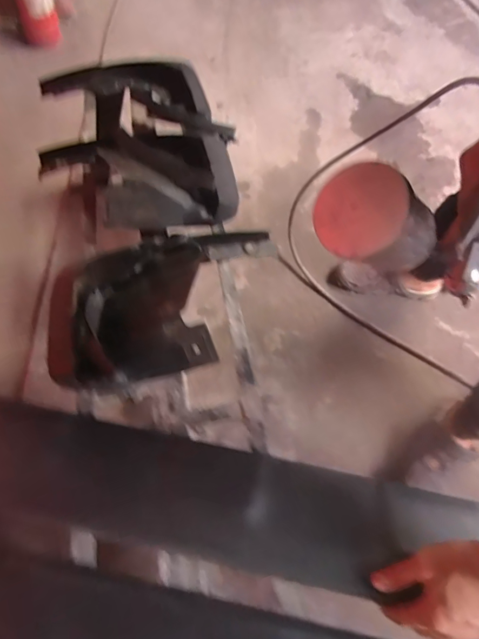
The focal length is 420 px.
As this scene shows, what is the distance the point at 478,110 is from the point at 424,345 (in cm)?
99.8

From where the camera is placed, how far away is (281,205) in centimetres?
121.9

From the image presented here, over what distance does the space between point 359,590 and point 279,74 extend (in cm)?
157.1

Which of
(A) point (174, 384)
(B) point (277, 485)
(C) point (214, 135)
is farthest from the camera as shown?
(C) point (214, 135)

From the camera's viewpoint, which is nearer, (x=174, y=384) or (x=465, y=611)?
(x=465, y=611)

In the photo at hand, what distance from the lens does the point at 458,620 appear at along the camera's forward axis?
474 mm

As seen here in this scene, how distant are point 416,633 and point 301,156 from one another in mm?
1187

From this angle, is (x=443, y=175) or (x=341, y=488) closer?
(x=341, y=488)

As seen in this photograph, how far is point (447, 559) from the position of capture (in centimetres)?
47.9

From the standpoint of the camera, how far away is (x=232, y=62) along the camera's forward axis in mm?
1536

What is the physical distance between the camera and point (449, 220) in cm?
90.3

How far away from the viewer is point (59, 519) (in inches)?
21.98

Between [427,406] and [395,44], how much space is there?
1.425 meters

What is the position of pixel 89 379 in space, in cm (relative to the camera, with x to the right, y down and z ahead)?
(-21.7, 8.2, 62.1)

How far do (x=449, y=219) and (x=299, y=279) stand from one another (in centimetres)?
38.5

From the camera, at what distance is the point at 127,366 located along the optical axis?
626mm

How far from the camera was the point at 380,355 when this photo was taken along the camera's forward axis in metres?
1.035

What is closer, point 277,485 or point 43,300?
point 277,485

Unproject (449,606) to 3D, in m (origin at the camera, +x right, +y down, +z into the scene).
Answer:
(0.216, 0.291, 0.473)

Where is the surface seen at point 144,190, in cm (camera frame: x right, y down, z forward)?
(-16.7, -23.1, 72.3)

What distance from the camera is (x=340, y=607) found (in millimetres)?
543

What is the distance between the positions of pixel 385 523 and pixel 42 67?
1885 millimetres

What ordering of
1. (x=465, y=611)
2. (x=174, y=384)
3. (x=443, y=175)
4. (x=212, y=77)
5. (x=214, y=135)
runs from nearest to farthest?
(x=465, y=611)
(x=174, y=384)
(x=214, y=135)
(x=443, y=175)
(x=212, y=77)
